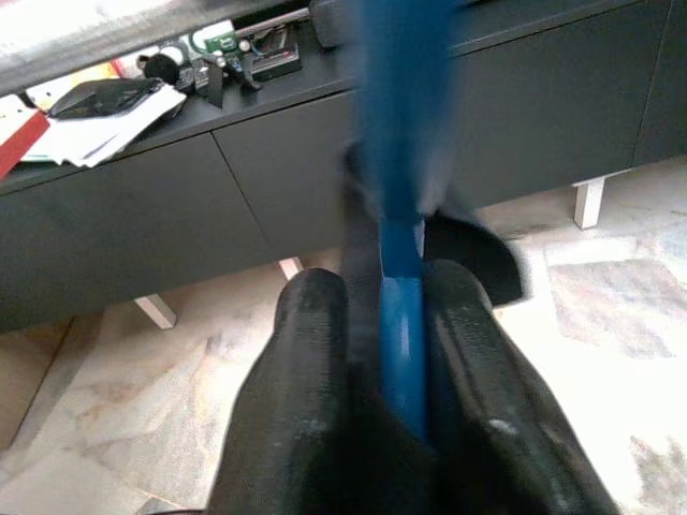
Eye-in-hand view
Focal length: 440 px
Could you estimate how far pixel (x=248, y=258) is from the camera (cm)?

91.3 centimetres

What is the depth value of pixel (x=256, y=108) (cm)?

70.8 centimetres

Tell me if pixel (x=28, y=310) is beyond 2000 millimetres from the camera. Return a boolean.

false

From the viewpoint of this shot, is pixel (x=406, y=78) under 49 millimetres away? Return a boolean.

false

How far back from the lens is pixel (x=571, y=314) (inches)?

35.5 inches

